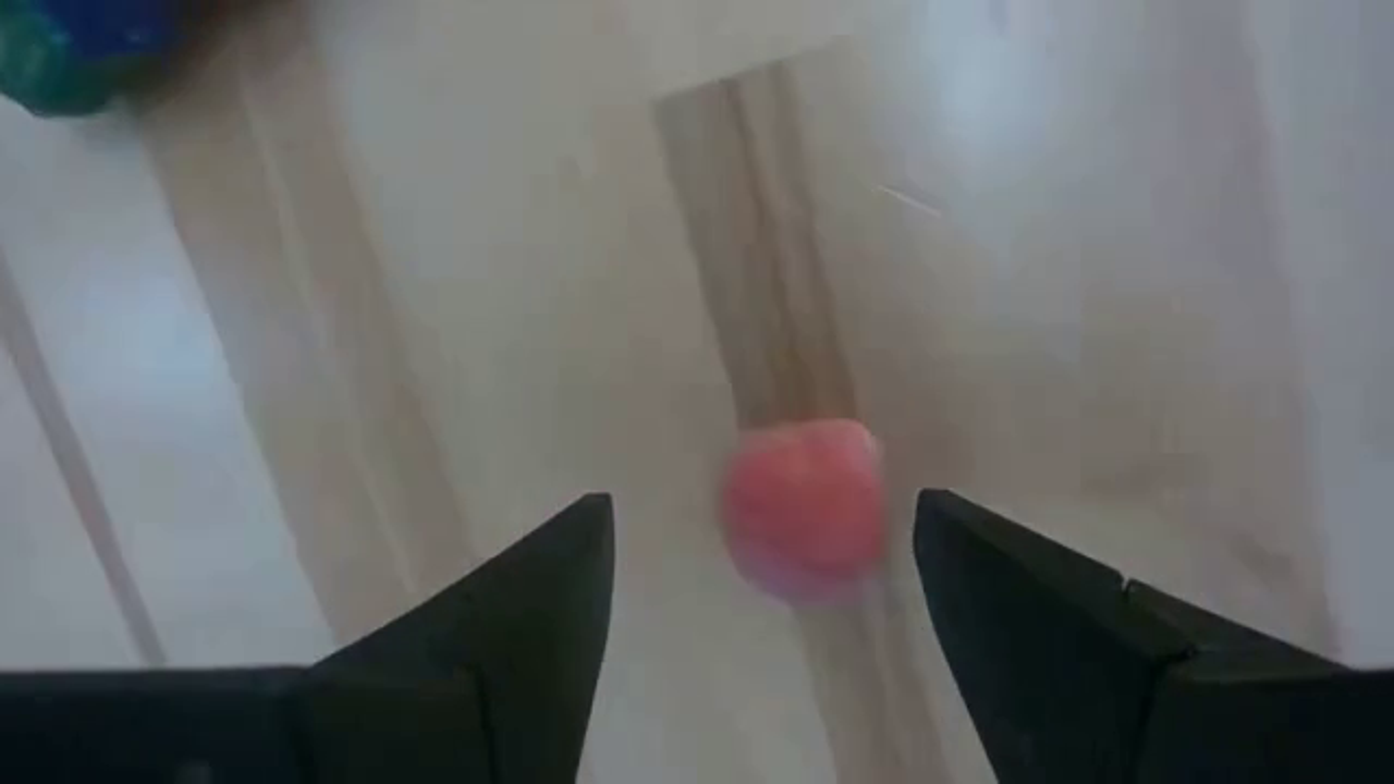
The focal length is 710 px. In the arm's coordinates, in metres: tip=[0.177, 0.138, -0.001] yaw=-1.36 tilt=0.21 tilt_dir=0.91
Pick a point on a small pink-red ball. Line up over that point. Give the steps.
Small pink-red ball: at (804, 506)
Spot straight below the gripper: (772, 489)
Gap right in the image ≈ 0.005 m
Gap up in the image ≈ -0.003 m
Image right, in the arm's axes = (cos(yaw), sin(yaw)) = (cos(-1.36), sin(-1.36)) = (0.209, -0.978)
Image up, in the arm's axes = (-sin(yaw), cos(yaw)) = (0.978, 0.209)
Move = gap right × image right + gap up × image up = 0.005 × (0.209, -0.978) + (-0.003) × (0.978, 0.209) = (-0.002, -0.006) m
Goal = tip + move = (0.177, 0.138) + (-0.002, -0.006) = (0.175, 0.132) m
Length of the move = √((-0.002)² + (-0.006)²) = 0.006 m
Lined up to begin with (within 0.02 m)? 0.006 < 0.02, so yes
